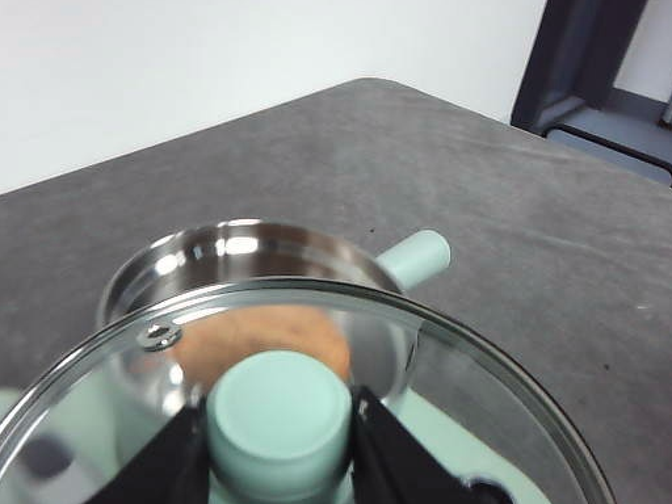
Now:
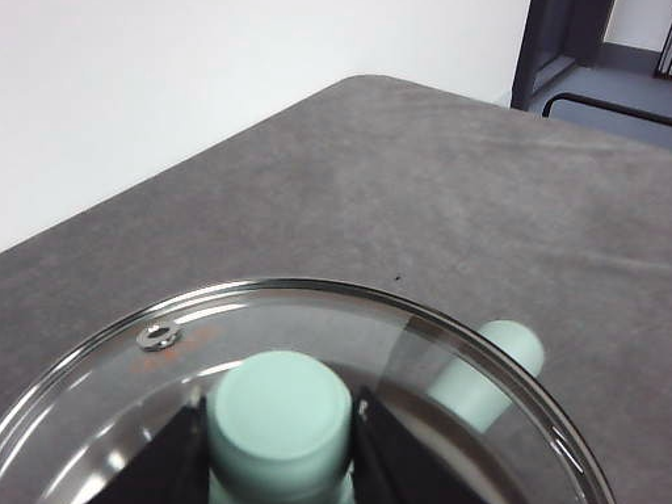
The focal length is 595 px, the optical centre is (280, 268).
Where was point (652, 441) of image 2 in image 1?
[541, 355]
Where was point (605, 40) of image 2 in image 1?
[615, 86]
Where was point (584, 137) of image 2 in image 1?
[548, 147]
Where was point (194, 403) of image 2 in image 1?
on the gripper
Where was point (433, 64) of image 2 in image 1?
[437, 79]
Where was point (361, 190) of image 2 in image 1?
[354, 165]
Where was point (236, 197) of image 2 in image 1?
[252, 158]
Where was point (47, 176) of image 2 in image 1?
[103, 119]
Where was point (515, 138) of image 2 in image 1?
[490, 142]
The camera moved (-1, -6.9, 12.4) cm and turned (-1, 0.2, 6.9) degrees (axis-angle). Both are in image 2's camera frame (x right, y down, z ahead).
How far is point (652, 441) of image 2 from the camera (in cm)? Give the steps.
In image 1: (541, 355)
Lens distortion: small
Without the rotation = (541, 355) rotated by (1, -0.2, -6.9) degrees = (546, 313)
Disparity in y = 313 − 441 = -128 px
Pixels from centre = 313 − 268 = 45 px
Depth = (focal length × move down − pixels from centre × move ahead) ÷ disparity = (595 × (-6.9) − 45 × 12.4) ÷ (-128) = (-4105.5 − 558) ÷ (-128) = -4663.5 ÷ (-128) = 36.4 cm
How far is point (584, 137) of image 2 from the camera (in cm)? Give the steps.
In image 1: (548, 147)
Lens distortion: small
Without the rotation = (548, 147) rotated by (1, -0.2, -6.9) degrees = (529, 105)
Disparity in x = 529 − 584 = -55 px
Pixels from centre = 529 − 280 = 249 px
Depth = (focal length × move right − pixels from centre × move ahead) ÷ disparity = (595 × (-1) − 249 × 12.4) ÷ (-55) = (-595 − 3087.6) ÷ (-55) = -3682.6 ÷ (-55) = 67.0 cm
